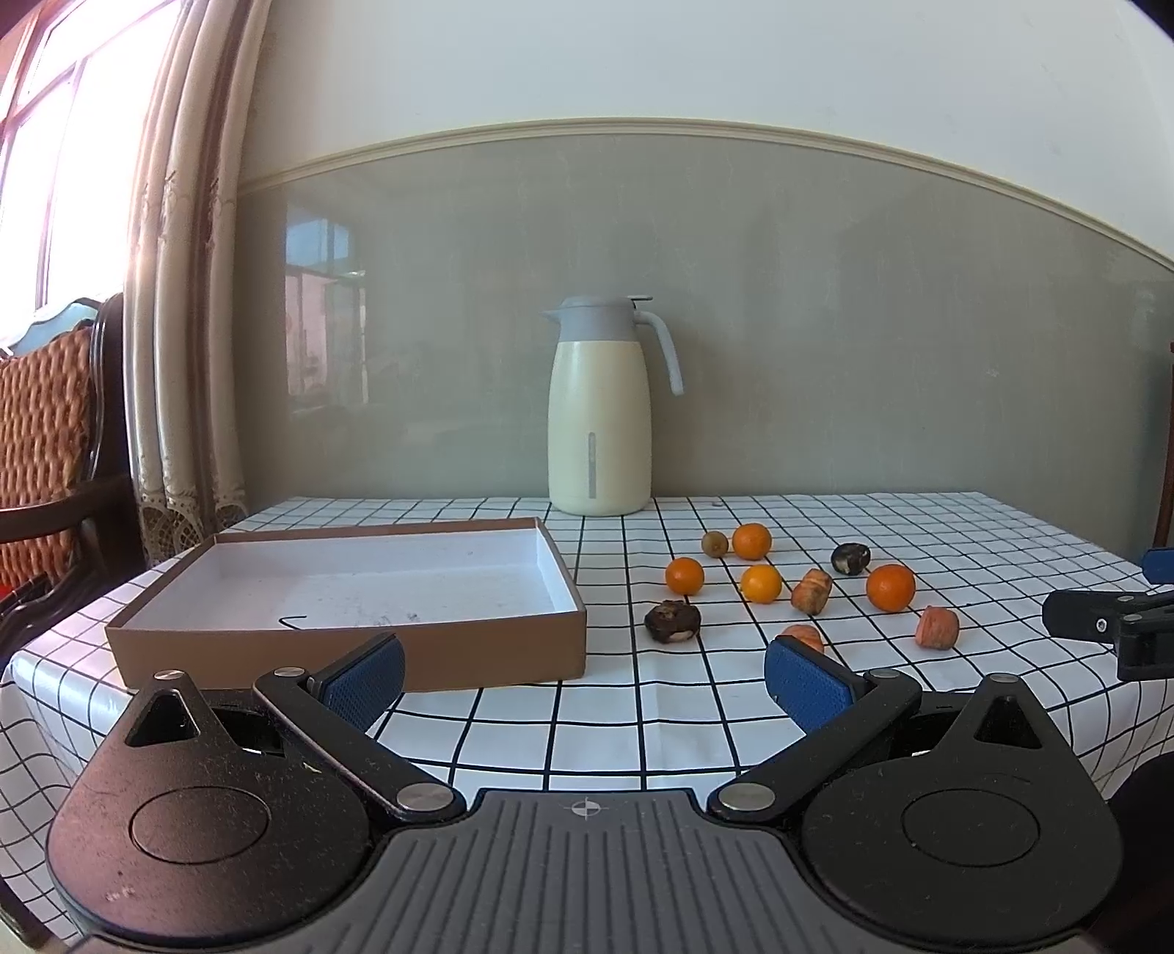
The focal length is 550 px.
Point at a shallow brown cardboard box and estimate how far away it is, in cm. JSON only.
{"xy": [475, 654], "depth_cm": 31.5}
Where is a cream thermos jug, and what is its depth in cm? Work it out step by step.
Pixel: (601, 409)
Opposite edges: (612, 298), (618, 514)
Span in the image = √((618 - 612)² + (514 - 298)²) = 216 px
Actual span ≈ 27.0 cm
Distance from the camera = focal length · actual span / span in the image = 550 · 27.0 / 216 = 68.8 cm
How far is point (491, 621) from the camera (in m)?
0.311
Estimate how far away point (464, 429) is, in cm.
79.4
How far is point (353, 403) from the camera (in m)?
0.790
